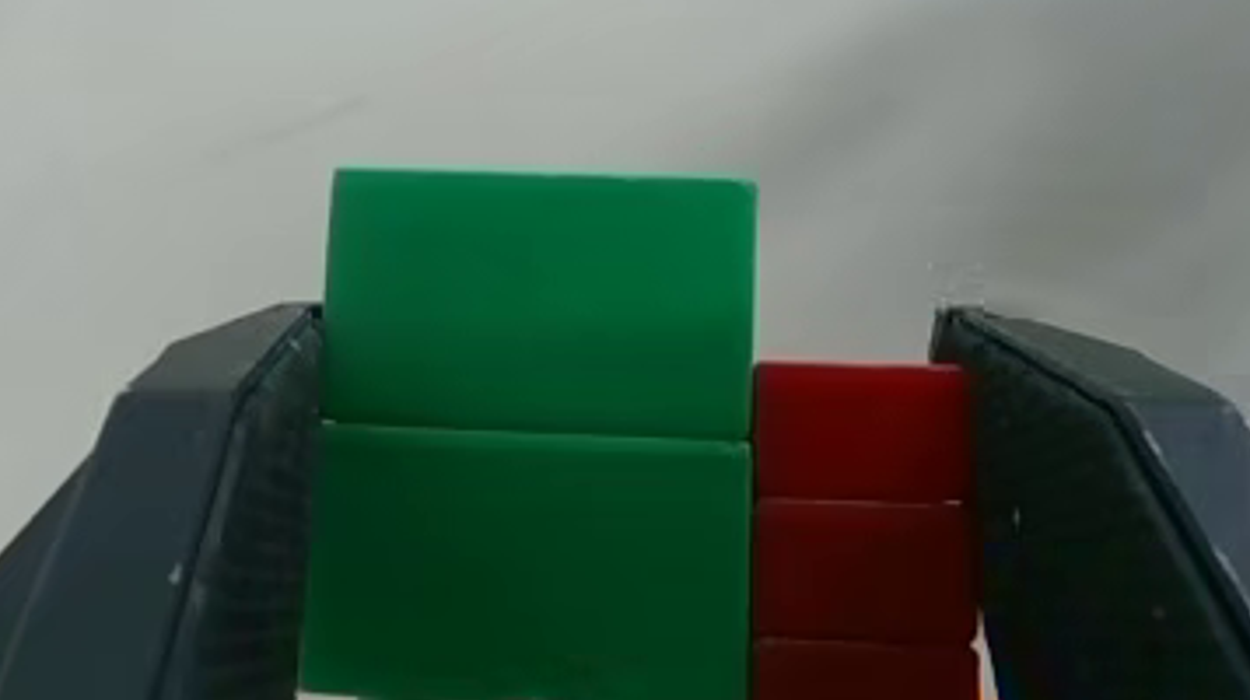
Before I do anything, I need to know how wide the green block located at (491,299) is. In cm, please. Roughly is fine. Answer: 2 centimetres.
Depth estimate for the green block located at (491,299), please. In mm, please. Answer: 100 millimetres.
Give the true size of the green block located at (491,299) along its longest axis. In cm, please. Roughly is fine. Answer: 3 centimetres.
